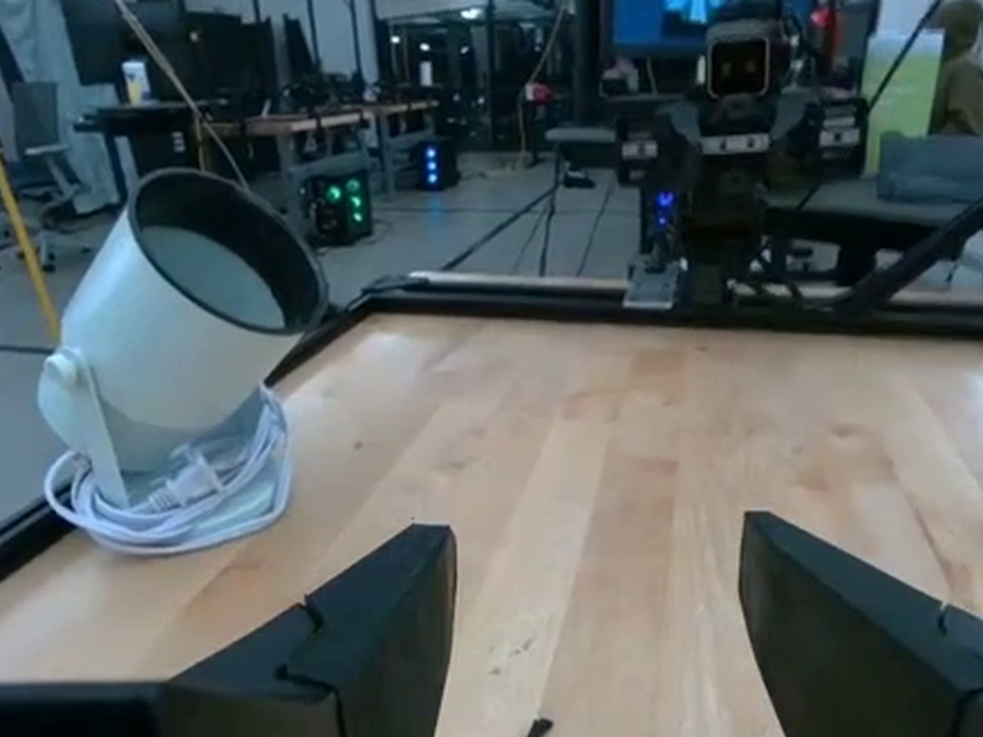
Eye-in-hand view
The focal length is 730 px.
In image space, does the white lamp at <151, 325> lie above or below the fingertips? above
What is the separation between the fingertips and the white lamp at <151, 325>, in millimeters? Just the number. 308
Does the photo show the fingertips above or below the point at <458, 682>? above
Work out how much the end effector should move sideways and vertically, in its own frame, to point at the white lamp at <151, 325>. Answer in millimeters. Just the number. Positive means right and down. -191, 24
